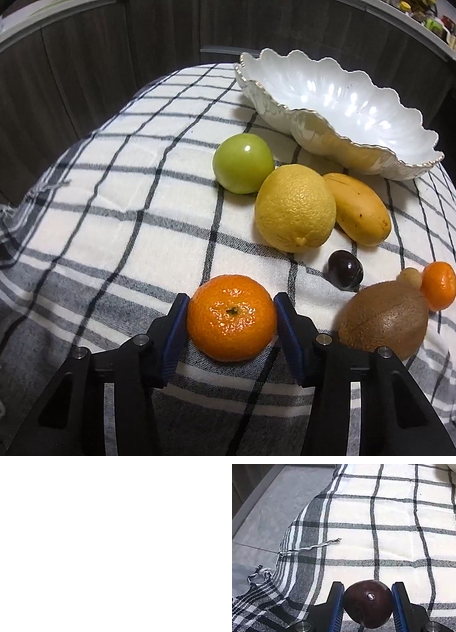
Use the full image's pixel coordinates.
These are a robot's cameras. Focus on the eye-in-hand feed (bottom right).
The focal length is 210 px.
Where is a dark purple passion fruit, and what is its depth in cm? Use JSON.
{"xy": [368, 605], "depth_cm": 10.1}
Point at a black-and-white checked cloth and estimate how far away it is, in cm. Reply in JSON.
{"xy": [390, 515], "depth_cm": 27.4}
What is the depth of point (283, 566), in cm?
22.3
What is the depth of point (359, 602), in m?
0.10
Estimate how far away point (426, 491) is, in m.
0.31
